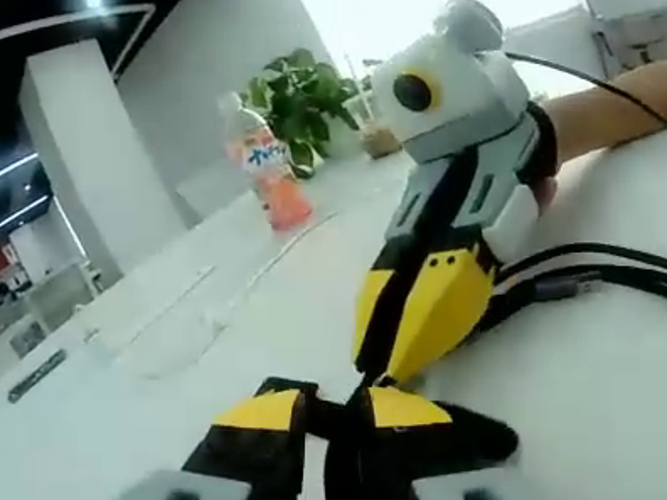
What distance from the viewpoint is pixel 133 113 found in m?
3.454

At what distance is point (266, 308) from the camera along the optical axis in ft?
0.977

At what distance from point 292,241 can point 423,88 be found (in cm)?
28.8

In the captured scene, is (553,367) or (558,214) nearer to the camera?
(553,367)

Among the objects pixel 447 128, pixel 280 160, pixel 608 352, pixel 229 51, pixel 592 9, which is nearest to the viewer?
pixel 608 352

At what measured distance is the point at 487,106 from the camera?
0.492 feet

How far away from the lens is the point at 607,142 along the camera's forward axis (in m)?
0.223

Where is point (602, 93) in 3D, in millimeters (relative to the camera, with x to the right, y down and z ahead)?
(222, -122, 208)

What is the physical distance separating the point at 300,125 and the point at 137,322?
1.820 feet

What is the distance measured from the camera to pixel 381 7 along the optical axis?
6.372 ft

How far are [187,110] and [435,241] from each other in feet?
11.527

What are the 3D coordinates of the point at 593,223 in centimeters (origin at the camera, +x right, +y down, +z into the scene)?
(16.2, -1.3, 17.7)

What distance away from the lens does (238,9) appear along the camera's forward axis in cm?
230.8

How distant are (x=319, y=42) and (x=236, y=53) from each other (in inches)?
30.78

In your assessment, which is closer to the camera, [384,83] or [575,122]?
[384,83]

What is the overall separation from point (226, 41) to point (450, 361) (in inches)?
122.17

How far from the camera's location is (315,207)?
0.523m

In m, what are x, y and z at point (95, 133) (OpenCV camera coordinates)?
(-1.902, -0.879, 2.249)

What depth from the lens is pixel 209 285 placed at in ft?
1.433

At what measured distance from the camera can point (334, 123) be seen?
0.792 m

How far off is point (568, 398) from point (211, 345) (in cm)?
25.8

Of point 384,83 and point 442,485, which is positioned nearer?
point 442,485

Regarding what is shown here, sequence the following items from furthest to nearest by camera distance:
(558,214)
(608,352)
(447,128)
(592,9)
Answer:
(592,9), (558,214), (447,128), (608,352)
